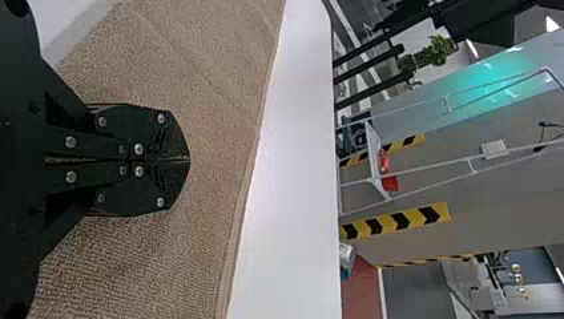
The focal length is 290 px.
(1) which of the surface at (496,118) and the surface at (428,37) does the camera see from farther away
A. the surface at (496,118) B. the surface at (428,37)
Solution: B.
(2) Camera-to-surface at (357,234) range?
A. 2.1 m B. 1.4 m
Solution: A.
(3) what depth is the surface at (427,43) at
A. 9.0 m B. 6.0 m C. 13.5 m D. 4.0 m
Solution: A.
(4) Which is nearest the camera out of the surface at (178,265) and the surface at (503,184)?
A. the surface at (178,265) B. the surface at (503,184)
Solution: A.
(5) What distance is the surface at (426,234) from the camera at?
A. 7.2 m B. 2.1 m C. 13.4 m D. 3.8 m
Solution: B.
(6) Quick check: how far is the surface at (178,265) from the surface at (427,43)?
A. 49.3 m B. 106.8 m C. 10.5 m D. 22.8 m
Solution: C.
